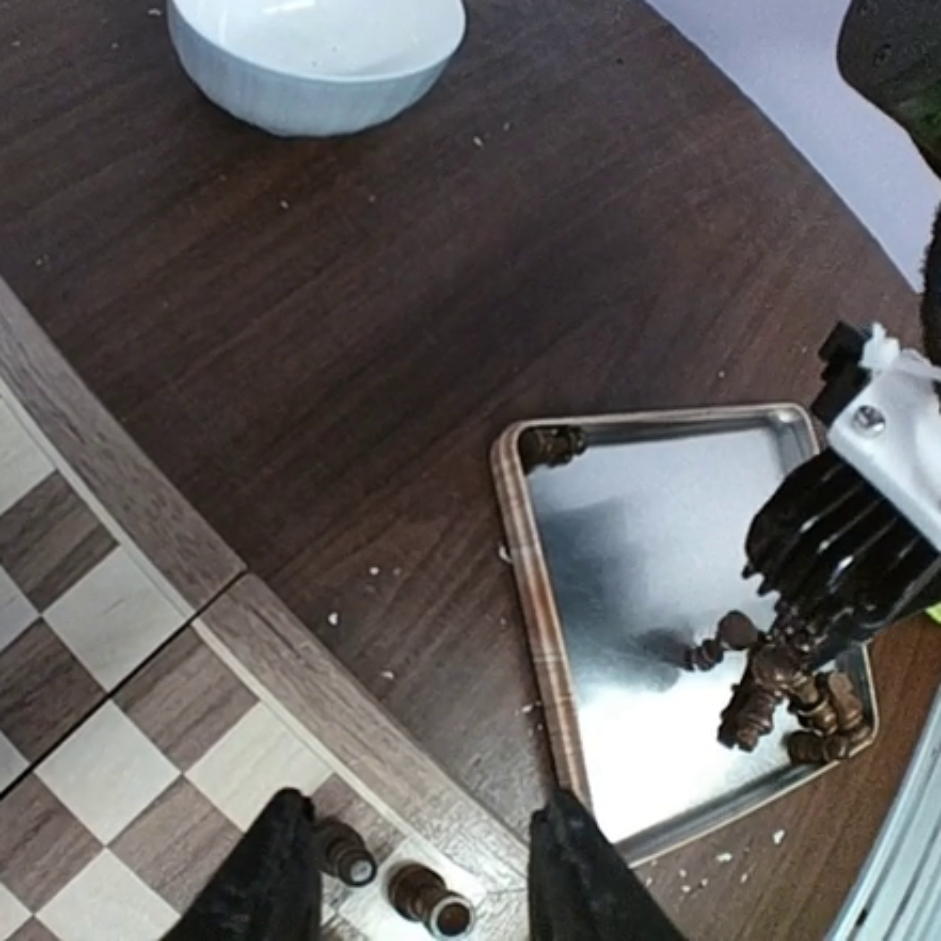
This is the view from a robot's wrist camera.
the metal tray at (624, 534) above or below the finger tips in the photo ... Above
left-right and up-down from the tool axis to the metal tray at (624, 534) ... Right by 3.1 in; down by 2.2 in
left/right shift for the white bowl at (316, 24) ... Left by 2.0 in
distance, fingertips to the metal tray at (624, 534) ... 7.8 in
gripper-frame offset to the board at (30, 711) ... Left by 4.2 in; down by 1.8 in; forward by 2.3 in
